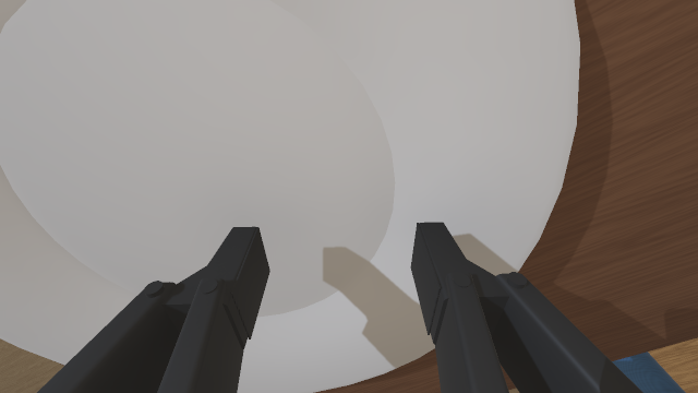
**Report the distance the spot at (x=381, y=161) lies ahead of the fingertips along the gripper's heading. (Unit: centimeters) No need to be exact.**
2 cm

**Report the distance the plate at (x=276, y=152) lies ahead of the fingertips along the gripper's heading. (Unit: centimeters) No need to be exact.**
2 cm

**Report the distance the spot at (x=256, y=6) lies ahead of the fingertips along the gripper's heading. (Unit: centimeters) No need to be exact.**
2 cm

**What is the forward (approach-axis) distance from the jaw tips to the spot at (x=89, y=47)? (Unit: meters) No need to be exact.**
0.02 m

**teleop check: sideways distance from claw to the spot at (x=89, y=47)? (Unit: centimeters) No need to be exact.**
8 cm left

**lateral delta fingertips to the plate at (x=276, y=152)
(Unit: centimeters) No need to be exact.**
2 cm left

